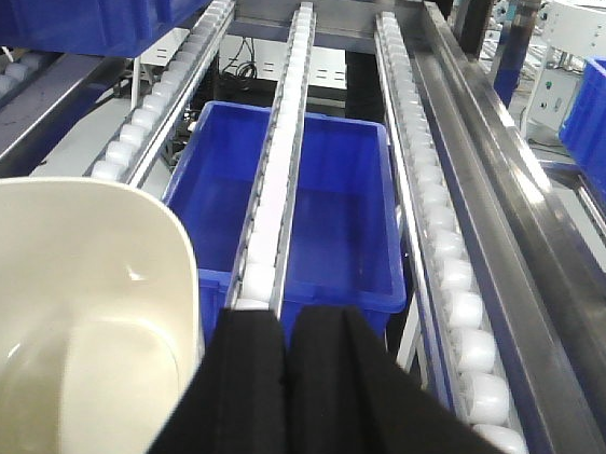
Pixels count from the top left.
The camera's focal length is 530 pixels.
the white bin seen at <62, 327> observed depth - 0.268m
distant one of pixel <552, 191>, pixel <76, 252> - pixel <552, 191>
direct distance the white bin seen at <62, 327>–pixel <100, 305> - 0.021m
